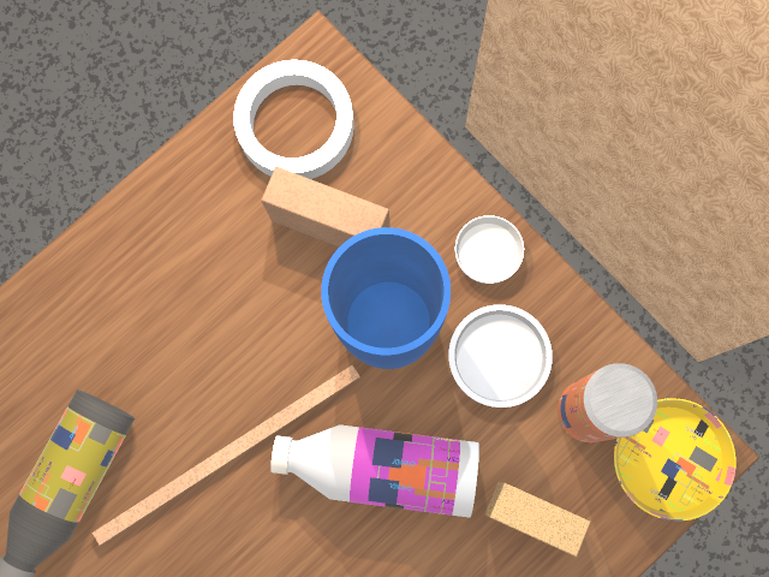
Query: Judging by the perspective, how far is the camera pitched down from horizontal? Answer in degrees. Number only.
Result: 80
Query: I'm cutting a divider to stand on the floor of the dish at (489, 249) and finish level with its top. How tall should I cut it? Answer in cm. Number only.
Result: 1.3
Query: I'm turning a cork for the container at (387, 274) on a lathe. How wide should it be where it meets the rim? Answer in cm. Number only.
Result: 8.3
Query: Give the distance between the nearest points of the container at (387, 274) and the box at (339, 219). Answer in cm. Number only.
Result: 1.0
